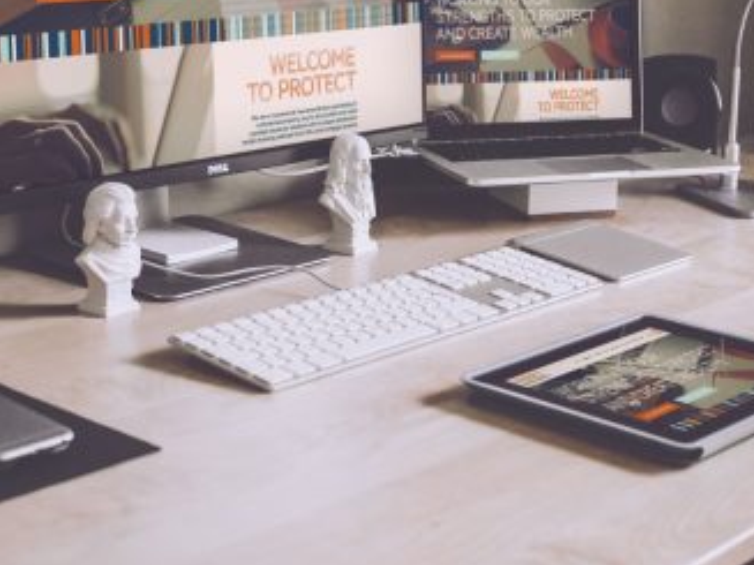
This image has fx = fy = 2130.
Camera-wise, the white wireless keyboard near (379, 317) or the laptop keyboard near (547, 146), which is closer? Answer: The white wireless keyboard is closer.
Which is the closer of the two, the laptop near (540, 72) or the tablet near (667, 386)? Answer: The tablet is the nearer one.
How far off is the desk lamp near (732, 183) from whoever took this picture? Answer: 7.4 ft from the camera.
What's the as-the-crow-flies distance from the laptop keyboard near (547, 146) to the tablet near (667, 386)? Answer: Roughly 2.0 ft in a straight line.
